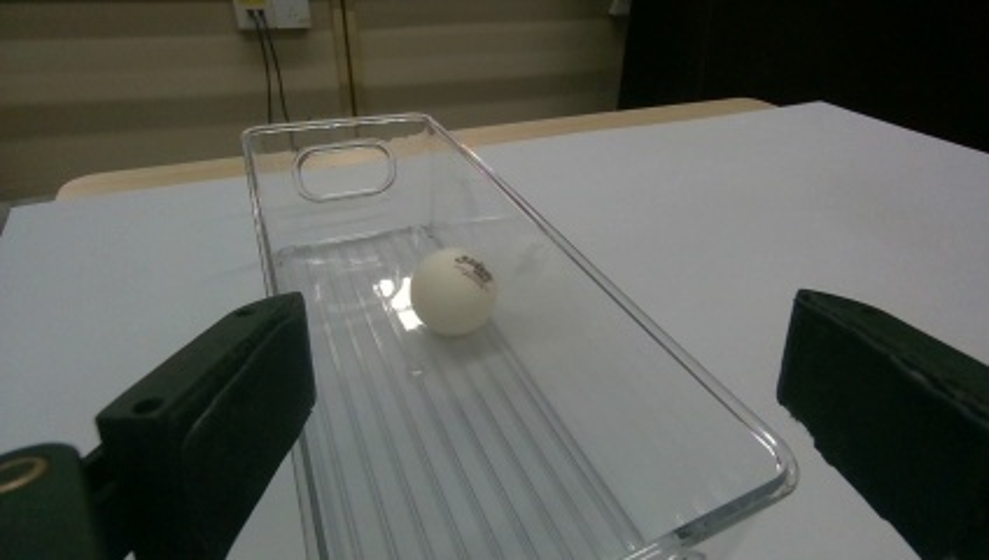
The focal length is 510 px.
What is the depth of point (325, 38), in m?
1.371
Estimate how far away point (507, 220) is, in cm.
22.1
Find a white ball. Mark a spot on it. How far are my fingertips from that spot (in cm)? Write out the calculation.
Where the fingertips would meet: pixel (537, 314), depth ≈ 11.4 cm
White ball: pixel (456, 290), depth ≈ 22.1 cm
Forward = object depth - fingertip depth = 22.1 - 11.4 = 10.7 cm
Right of the fingertips ≈ -2.6 cm
Down from the fingertips ≈ -0.3 cm
Distance = sqrt(forward^2 + right^2 + down^2) = sqrt(10.7^2 + (-2.6)^2 + (-0.3)^2) = 11.0 cm
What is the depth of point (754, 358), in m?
0.248
